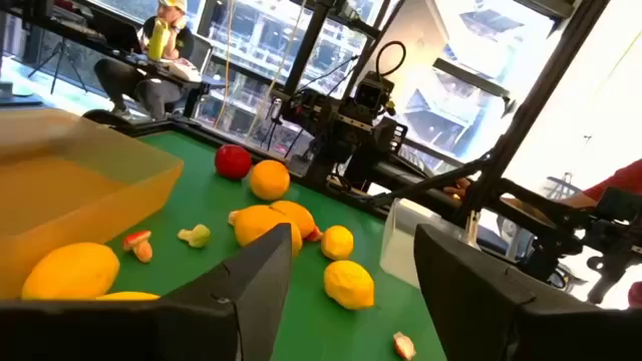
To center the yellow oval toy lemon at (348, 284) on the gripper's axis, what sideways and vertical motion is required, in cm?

Shift 1.8 cm to the right and 18.7 cm down.

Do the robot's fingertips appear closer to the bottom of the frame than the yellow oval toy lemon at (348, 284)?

No.

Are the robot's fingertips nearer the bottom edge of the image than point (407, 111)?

Yes.

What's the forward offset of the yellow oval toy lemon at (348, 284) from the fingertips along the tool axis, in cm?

22.3 cm more.

